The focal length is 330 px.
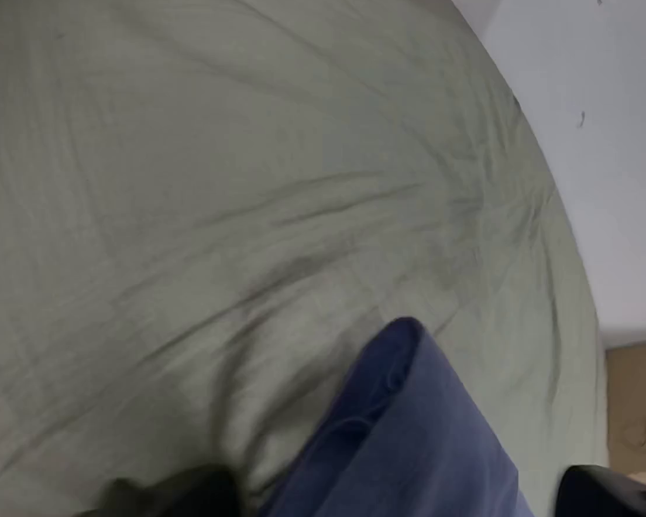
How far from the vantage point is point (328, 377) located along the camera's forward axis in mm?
110

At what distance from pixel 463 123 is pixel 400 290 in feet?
0.841

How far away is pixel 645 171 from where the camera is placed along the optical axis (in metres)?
0.666

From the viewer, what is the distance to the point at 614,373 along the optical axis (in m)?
0.870

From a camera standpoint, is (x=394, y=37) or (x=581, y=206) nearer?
(x=394, y=37)

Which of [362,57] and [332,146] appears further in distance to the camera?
[362,57]

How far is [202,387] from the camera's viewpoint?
0.083 metres

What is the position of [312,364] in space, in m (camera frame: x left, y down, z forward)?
(0.004, 0.035, 0.108)

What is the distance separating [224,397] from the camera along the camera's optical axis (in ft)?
0.284

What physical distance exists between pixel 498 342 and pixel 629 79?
39.28 inches

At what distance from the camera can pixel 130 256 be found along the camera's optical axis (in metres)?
0.083

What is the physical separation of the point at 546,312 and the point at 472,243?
213 millimetres

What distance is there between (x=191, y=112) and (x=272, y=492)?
128 mm

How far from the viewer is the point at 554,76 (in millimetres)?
727

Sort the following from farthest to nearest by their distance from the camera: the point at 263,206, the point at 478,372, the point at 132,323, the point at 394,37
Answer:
the point at 394,37 → the point at 478,372 → the point at 263,206 → the point at 132,323

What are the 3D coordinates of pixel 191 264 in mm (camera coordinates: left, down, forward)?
(39, 1, 94)

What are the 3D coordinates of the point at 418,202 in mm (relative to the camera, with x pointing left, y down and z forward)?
(-56, -35, 194)

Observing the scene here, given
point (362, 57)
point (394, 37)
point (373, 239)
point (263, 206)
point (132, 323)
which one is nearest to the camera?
point (132, 323)

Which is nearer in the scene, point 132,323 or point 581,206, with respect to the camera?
point 132,323

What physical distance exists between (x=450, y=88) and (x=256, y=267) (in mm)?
341

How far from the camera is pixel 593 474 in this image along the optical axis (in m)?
0.053

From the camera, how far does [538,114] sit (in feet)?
2.653

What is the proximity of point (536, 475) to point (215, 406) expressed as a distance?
0.968ft
